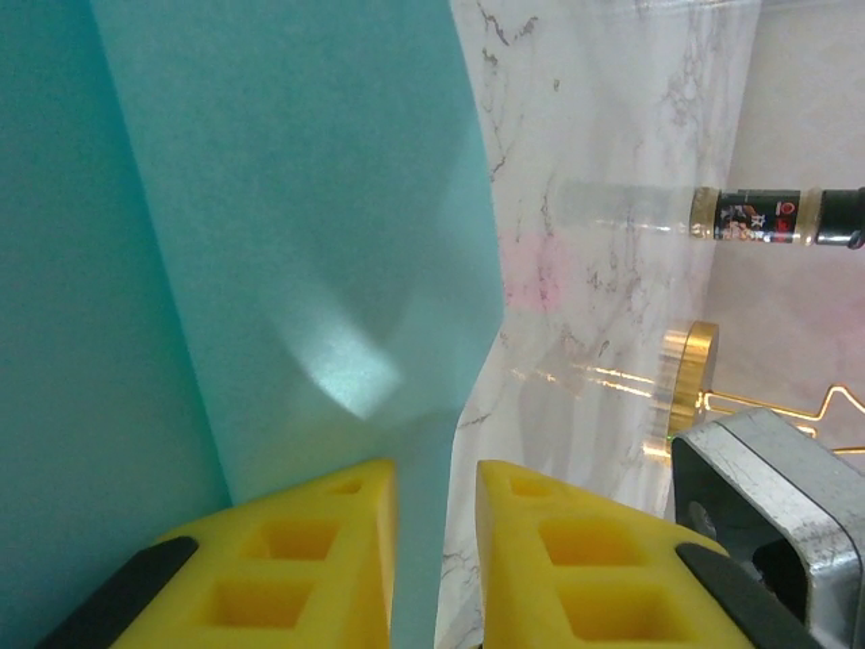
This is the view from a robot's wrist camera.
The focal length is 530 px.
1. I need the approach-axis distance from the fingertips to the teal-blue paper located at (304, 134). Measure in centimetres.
0.9 cm ahead.
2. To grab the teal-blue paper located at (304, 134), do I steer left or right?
I'd say left.
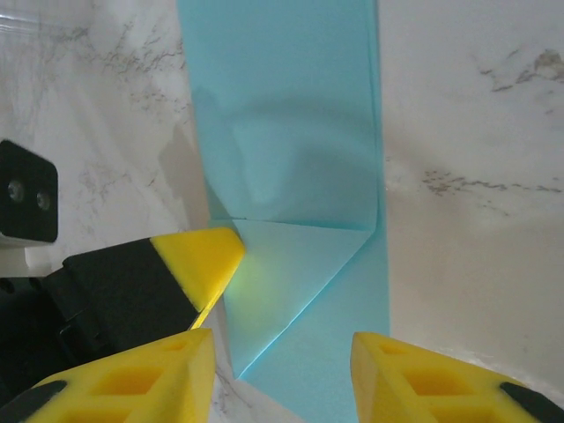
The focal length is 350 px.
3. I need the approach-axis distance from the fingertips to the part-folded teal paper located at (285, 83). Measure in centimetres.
6.5 cm ahead.
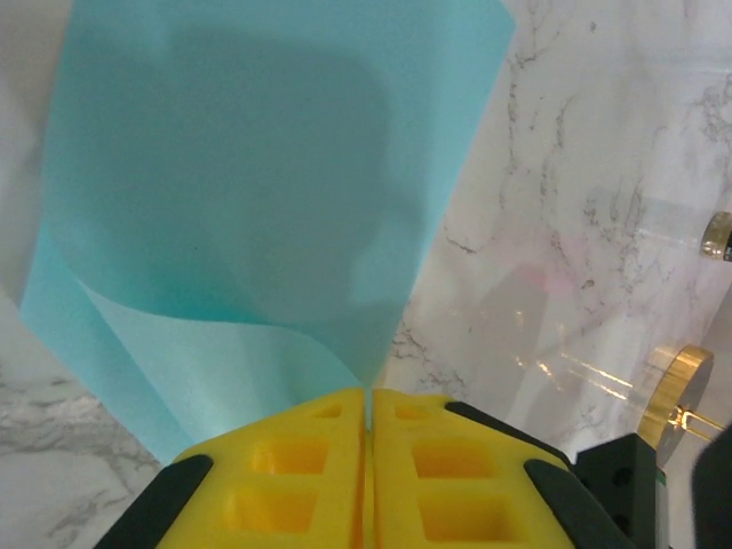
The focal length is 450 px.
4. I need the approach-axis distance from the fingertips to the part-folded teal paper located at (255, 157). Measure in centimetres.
2.6 cm ahead.
